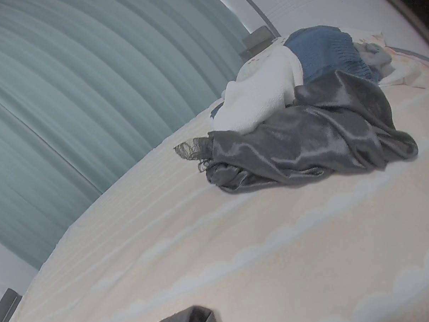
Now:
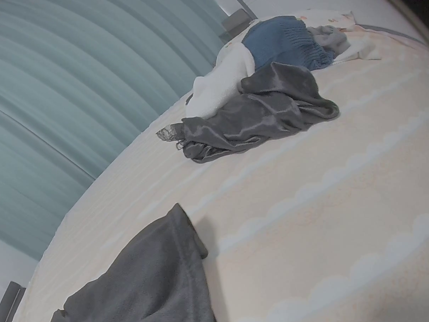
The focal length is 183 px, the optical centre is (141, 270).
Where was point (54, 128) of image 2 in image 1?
[64, 136]
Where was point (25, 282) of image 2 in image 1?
[22, 292]
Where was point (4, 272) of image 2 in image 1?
[2, 278]
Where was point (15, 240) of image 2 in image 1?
[16, 246]
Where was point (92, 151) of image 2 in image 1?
[101, 164]
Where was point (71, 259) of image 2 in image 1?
[62, 287]
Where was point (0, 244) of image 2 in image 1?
[1, 249]
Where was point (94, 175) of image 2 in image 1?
[101, 188]
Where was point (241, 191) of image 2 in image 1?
[306, 256]
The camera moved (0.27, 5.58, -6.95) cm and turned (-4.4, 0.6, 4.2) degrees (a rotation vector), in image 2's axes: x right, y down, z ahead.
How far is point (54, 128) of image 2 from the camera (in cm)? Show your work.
Same point in image 1: (64, 136)
Lens distortion: too large to triangulate
Depth by eye: about 119.3 cm
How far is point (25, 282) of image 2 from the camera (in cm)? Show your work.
Same point in image 1: (22, 292)
Lens distortion: too large to triangulate
Depth by eye: about 226.0 cm
